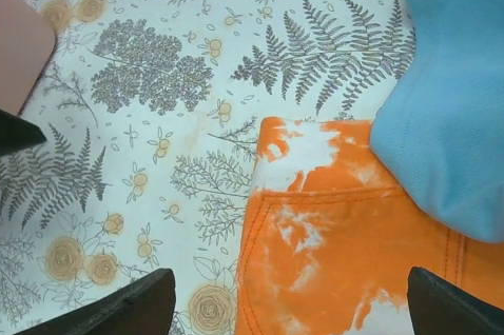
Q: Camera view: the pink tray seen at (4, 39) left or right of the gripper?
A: left
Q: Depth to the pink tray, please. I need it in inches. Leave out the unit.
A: 13.7
